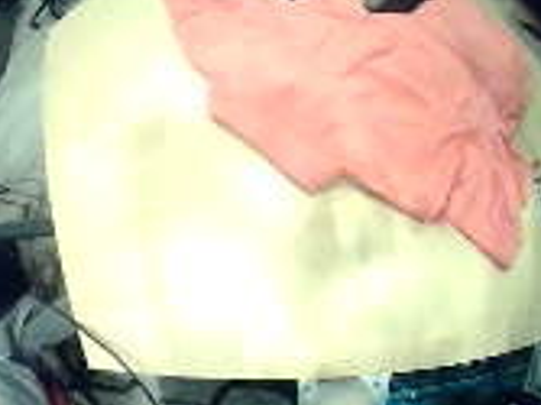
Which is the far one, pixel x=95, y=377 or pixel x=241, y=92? pixel x=95, y=377
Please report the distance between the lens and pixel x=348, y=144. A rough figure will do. 28 centimeters
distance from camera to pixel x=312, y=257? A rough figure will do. 27 centimeters
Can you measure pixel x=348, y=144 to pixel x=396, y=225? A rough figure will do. 10 centimeters
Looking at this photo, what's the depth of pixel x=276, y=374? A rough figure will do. 26 centimeters
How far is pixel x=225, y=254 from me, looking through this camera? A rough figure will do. 28 centimeters
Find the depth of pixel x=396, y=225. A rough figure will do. 27 centimeters
